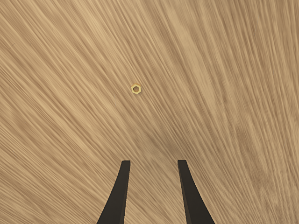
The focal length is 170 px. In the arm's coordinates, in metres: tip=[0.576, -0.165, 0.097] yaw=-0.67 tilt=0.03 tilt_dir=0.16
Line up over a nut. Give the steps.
Nut: pixel (135, 91)
Spot straight below the gripper: (150, 95)
Offset right in the picture ≈ -0.022 m
Offset up in the picture ≈ 0.009 m
Picture right, in the arm's axes = (cos(yaw), sin(yaw)) = (cos(-0.67), sin(-0.67)) = (0.784, -0.621)
Picture up, in the arm's axes = (-sin(yaw), cos(yaw)) = (0.621, 0.784)
Move = offset right × picture right + offset up × picture up = -0.022 × (0.784, -0.621) + 0.009 × (0.621, 0.784) = (-0.012, 0.021) m
New position = tip + move = (0.576, -0.165) + (-0.012, 0.021) = (0.564, -0.144) m
Distance to move = √((-0.012)² + 0.021²) = 0.024 m
Lined up before the move (within 0.02 m)? 0.024 ≥ 0.02, so no
